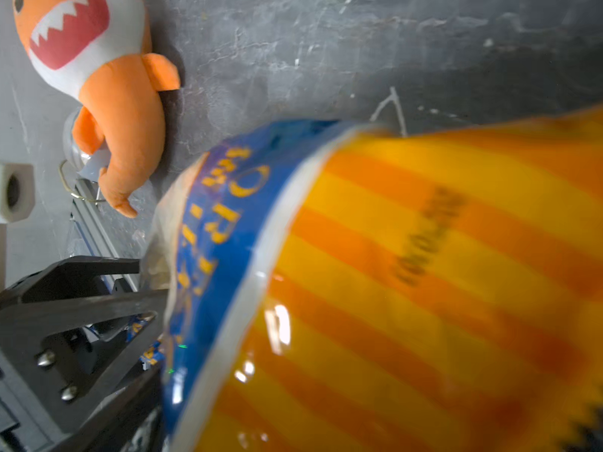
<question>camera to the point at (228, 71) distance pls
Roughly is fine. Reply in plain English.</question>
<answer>The point at (228, 71) sits 22 centimetres from the camera.</answer>
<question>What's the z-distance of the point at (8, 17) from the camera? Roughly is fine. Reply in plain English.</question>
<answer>From the lens, the point at (8, 17) is about 30 centimetres away.</answer>
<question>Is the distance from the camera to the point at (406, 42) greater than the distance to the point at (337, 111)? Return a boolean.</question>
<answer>False</answer>
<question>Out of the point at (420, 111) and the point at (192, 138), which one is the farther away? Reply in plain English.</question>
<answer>Of the point at (420, 111) and the point at (192, 138), the one with the larger depth is the point at (192, 138).</answer>
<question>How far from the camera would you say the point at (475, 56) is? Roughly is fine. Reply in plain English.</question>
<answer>The range from the camera to the point at (475, 56) is 13 centimetres.</answer>
